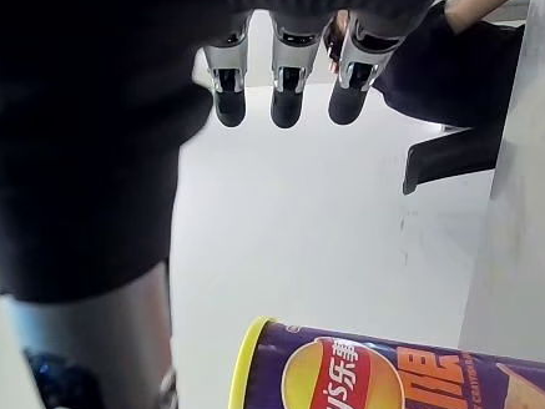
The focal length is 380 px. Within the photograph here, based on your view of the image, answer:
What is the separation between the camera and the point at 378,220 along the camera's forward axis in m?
1.250

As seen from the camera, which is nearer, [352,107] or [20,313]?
[20,313]

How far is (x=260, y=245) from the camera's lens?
1232 millimetres

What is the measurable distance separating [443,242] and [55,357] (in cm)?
122.2

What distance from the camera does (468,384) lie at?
0.156 metres

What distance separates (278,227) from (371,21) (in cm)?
117.3

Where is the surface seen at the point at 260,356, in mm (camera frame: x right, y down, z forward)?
(-6, 65, 168)

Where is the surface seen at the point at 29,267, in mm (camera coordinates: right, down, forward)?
(-38, 10, 56)

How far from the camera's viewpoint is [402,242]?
1.177 metres

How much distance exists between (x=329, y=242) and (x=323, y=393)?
1.061 metres

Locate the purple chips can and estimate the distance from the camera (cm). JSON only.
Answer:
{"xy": [425, 402], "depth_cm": 15.3}

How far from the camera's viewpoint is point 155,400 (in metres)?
0.076

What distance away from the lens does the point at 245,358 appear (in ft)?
0.549

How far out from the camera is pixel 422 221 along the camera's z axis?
1228 mm

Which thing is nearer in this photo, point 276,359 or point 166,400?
point 166,400

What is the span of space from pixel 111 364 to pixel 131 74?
51 millimetres

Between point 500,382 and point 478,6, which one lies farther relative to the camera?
point 478,6

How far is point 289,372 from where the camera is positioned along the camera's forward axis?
0.534 ft
